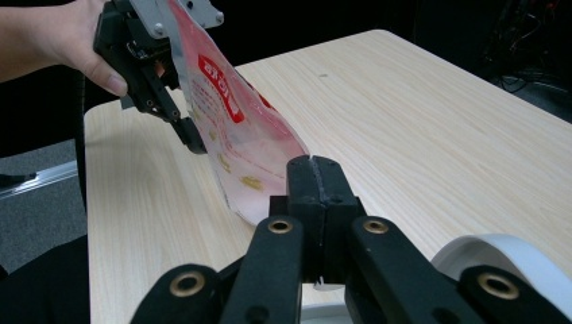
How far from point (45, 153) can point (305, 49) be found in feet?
4.292

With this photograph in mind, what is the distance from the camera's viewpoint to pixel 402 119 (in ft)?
1.354

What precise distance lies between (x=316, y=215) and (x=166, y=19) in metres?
0.170

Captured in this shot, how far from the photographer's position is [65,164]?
1219 millimetres

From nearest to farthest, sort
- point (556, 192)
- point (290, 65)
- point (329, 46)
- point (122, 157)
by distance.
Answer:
point (556, 192) → point (122, 157) → point (290, 65) → point (329, 46)

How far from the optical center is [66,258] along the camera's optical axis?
370mm

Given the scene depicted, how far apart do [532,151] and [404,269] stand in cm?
41.3

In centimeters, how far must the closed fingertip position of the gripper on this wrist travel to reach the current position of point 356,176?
24.2

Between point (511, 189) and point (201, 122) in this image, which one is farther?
point (511, 189)

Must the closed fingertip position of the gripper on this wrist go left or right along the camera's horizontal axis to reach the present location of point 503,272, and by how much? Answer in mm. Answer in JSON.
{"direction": "right", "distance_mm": 35}

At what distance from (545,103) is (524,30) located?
391 mm

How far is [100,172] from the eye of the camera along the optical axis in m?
0.366

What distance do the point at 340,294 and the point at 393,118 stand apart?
0.867 ft

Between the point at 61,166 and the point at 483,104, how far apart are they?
1.460 m

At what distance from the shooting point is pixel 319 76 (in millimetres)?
503

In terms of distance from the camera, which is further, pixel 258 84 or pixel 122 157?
pixel 258 84

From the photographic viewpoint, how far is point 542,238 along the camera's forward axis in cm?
27.9

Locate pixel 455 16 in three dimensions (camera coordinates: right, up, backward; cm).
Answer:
(76.1, 65.0, -130.5)

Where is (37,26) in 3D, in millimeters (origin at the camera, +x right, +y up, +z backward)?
(-218, 119, -256)

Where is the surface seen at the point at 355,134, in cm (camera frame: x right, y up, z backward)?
(9.4, 3.7, -39.4)

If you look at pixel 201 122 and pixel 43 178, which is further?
pixel 43 178

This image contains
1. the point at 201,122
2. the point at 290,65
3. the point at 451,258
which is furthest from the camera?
the point at 290,65

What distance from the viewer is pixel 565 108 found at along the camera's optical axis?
1379 millimetres

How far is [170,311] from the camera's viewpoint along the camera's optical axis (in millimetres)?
50

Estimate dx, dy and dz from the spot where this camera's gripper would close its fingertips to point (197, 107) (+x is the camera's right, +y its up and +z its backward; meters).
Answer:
(-0.065, 0.041, -0.075)

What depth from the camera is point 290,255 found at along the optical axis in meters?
0.062

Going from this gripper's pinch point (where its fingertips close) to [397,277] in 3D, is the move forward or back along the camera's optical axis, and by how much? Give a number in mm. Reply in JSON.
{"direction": "back", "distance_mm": 56}
